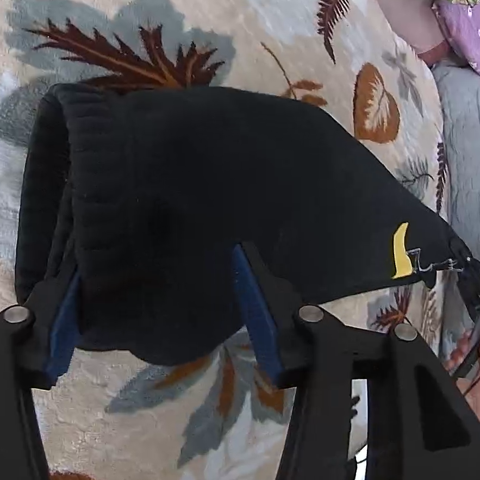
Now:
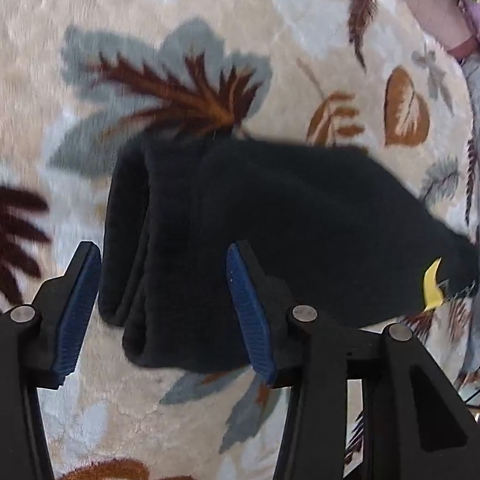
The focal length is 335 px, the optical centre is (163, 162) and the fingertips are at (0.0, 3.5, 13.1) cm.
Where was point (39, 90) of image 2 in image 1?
out of view
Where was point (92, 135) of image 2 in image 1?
[31, 102]
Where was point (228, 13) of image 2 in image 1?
out of view
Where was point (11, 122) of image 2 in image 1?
out of view
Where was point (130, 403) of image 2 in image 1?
[70, 409]
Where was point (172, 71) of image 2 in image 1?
[126, 42]
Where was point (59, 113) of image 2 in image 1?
out of view
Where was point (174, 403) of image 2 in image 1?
[122, 411]
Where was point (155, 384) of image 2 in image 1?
[99, 389]
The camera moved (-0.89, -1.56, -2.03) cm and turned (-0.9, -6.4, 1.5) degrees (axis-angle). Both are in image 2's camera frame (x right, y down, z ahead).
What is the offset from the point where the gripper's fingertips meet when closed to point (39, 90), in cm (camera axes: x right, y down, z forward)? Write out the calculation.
Match in image 1: out of view, so can't triangulate
Estimated depth ≈ 16.9 cm
Right of the camera ≈ -6.6 cm
Down from the camera ≈ -3.9 cm
From the fingertips = (right, down, depth) - fingertips = (-6.6, -3.9, 16.9) - (0.0, 3.5, 13.1) = (-6.6, -7.4, 3.8) cm
Is that point where the fingertips would close? no
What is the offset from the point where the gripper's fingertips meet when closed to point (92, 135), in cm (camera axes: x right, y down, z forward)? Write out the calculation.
Match in image 1: (31, 102)
Lens distortion: too large to triangulate
Estimated depth ≈ 17.8 cm
Right of the camera = (x - centre x) * depth / focal length = (92 - 163) * 17.8 / 335 = -3.8 cm
Down from the camera = (y - centre y) * depth / focal length = (135 - 162) * 17.8 / 335 = -1.4 cm
From the fingertips = (right, down, depth) - fingertips = (-3.8, -1.4, 17.8) - (0.0, 3.5, 13.1) = (-3.8, -4.9, 4.7) cm
Is that point where the fingertips would close? no
